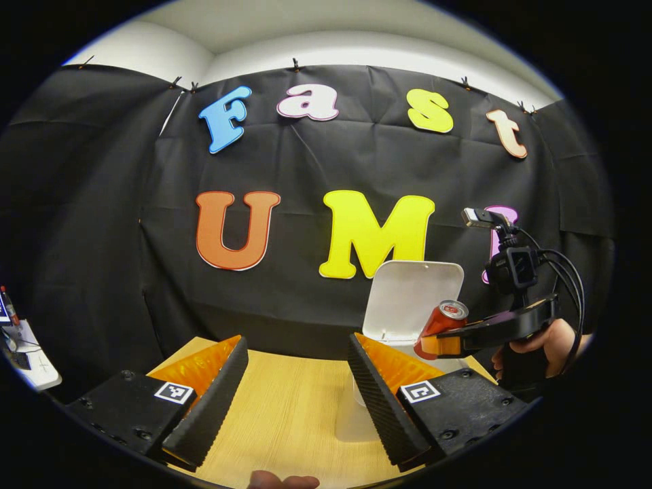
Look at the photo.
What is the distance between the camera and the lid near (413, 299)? around 14.4 inches
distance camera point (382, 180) around 24.3 inches
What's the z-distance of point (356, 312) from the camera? around 24.1 inches
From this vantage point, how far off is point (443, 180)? around 23.7 inches
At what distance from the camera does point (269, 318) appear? around 24.8 inches
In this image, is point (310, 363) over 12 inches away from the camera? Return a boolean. true
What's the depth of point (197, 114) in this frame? around 23.0 inches
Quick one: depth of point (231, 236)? around 24.7 inches
